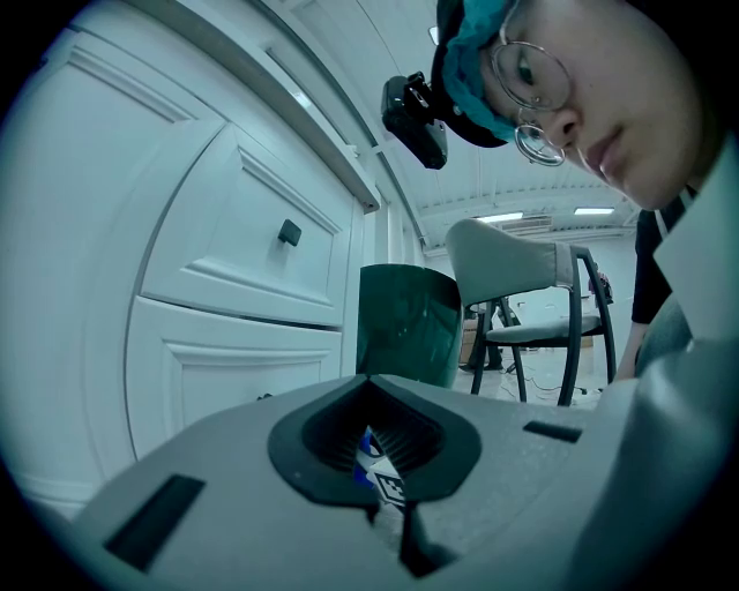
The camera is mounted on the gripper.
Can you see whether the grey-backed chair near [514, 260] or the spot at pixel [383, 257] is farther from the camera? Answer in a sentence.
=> Between the grey-backed chair near [514, 260] and the spot at pixel [383, 257], the object deeper in the scene is the spot at pixel [383, 257].
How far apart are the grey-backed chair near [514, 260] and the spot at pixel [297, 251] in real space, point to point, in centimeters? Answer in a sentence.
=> The distance of the grey-backed chair near [514, 260] from the spot at pixel [297, 251] is about 53 centimetres.
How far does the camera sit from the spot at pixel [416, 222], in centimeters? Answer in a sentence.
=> The depth of the spot at pixel [416, 222] is 346 centimetres.
